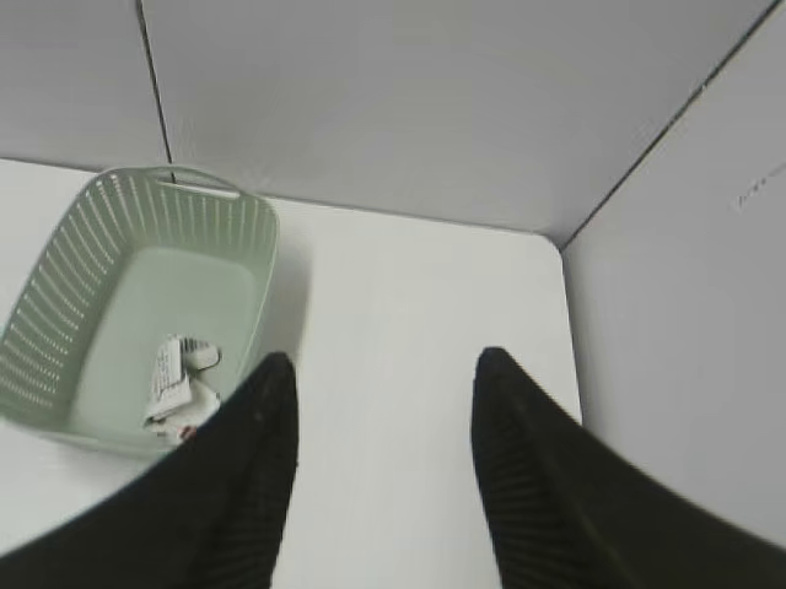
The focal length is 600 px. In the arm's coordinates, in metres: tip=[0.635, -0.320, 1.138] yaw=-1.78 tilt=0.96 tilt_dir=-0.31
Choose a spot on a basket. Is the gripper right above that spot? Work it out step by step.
Basket: at (73, 307)
Going straight down, the gripper lands at: (308, 560)
Gap right in the image ≈ -0.184 m
Gap up in the image ≈ 0.168 m
Image right, in the arm's axes = (cos(yaw), sin(yaw)) = (cos(-1.78), sin(-1.78)) = (-0.208, -0.978)
Image up, in the arm's axes = (-sin(yaw), cos(yaw)) = (0.978, -0.208)
Move = gap right · image right + gap up · image up = -0.184 · (-0.208, -0.978) + 0.168 · (0.978, -0.208) = (0.203, 0.145) m
Target = tip + move = (0.635, -0.320) + (0.203, 0.145) = (0.838, -0.175) m
Distance to move = √(0.203² + 0.145²) = 0.249 m
Lined up (within 0.02 m)? 0.249 ≥ 0.02, so no
